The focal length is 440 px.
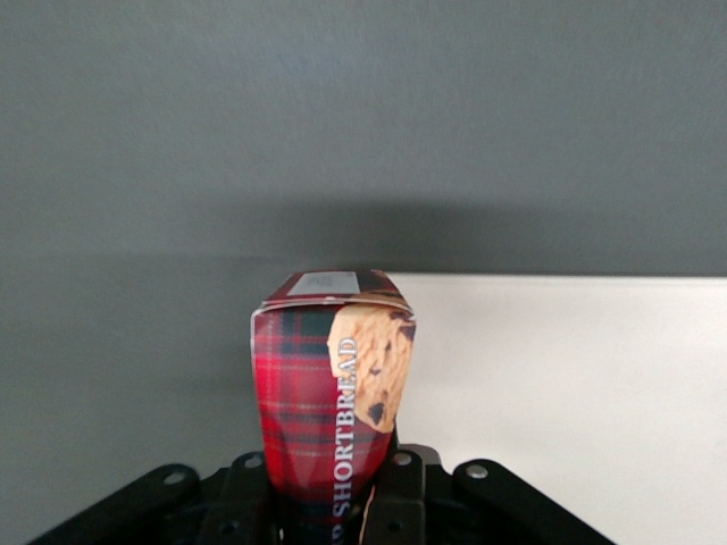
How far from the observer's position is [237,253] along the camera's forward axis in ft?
0.758

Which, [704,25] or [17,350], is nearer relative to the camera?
[704,25]

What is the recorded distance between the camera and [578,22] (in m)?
0.198

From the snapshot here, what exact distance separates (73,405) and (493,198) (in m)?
0.270

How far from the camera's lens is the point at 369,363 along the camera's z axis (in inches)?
3.66

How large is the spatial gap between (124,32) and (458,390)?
0.243 metres

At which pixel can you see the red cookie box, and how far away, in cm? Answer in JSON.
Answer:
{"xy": [332, 392], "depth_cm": 9.2}

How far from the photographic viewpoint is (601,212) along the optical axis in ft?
0.753

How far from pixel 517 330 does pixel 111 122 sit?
0.757 ft

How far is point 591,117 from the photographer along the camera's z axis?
21.3cm

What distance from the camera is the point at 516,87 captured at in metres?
0.207

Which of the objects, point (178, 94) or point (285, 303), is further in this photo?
point (178, 94)

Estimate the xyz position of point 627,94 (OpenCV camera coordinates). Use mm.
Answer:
(125, -88, 210)

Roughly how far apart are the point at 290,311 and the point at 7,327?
23.7 centimetres

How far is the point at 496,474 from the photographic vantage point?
0.349ft

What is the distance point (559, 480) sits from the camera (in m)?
0.277

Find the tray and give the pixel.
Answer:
(568, 387)

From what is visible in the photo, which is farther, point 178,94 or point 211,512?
point 178,94

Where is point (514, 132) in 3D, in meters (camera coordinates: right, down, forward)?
(0.072, -0.071, 0.214)
